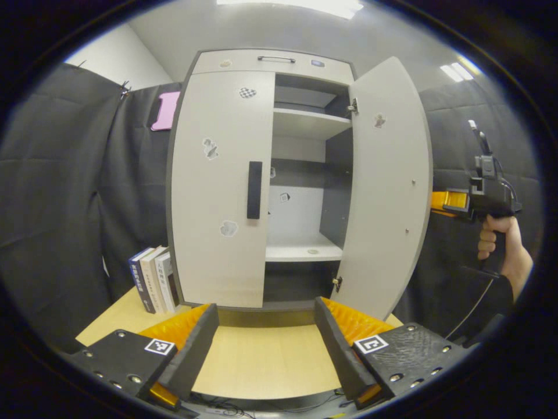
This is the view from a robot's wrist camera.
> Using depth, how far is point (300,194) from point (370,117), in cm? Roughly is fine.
46 centimetres
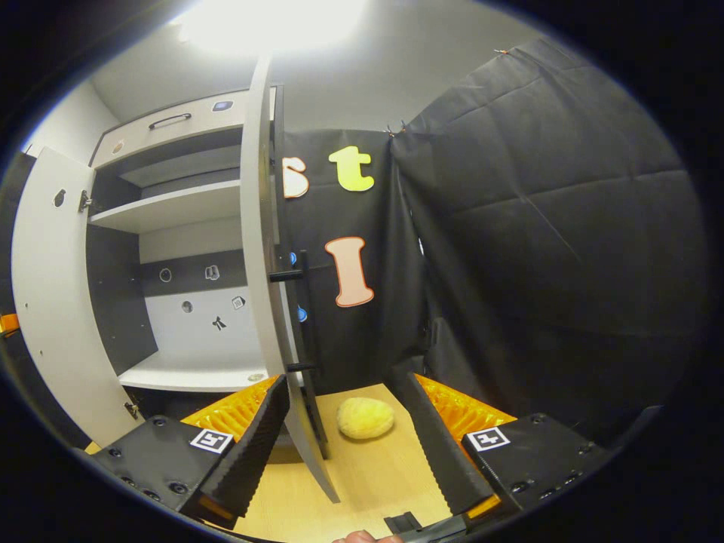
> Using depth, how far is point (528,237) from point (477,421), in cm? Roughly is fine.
61 centimetres
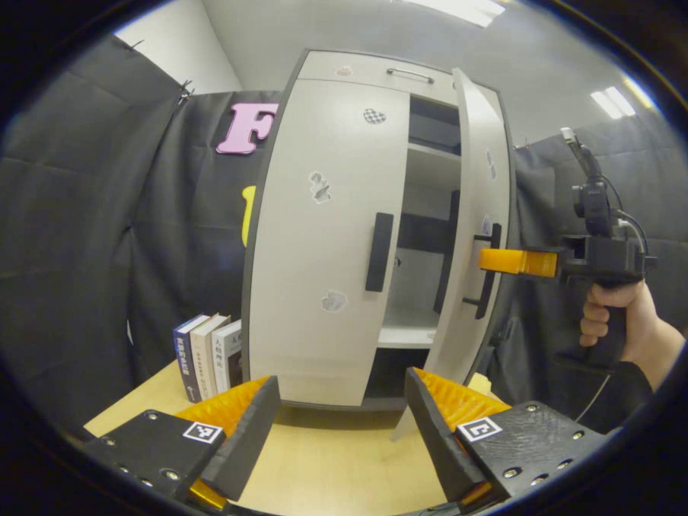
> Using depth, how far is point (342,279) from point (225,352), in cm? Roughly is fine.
37 centimetres
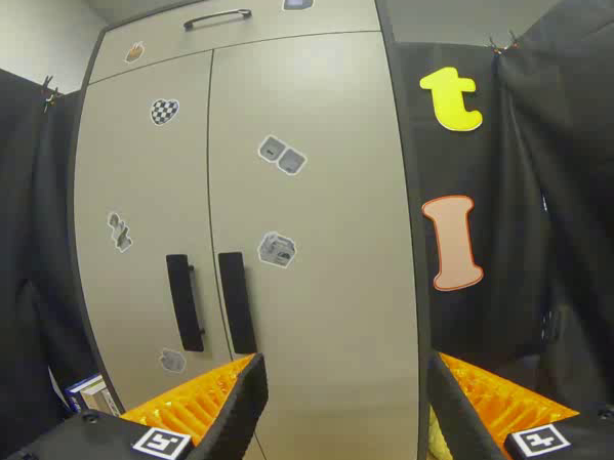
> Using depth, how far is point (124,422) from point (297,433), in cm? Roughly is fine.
43 centimetres
